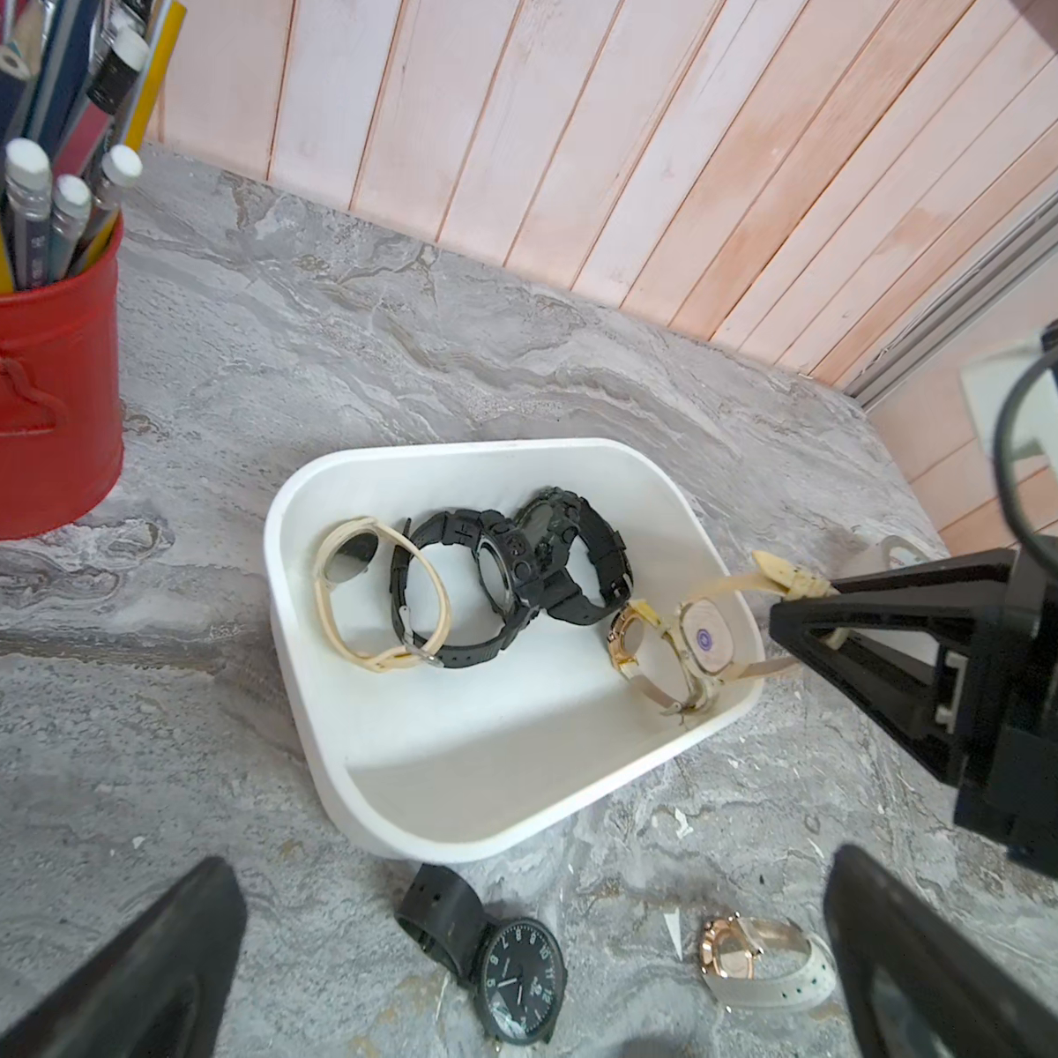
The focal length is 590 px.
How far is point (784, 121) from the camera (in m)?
0.504
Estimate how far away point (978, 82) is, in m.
0.516
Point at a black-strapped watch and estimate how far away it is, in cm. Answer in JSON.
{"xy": [503, 960], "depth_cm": 23.6}
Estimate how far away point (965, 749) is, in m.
0.186
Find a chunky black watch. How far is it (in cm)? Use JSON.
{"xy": [462, 526], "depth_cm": 30.5}
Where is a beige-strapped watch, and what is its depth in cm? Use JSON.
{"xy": [345, 556], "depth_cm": 28.4}
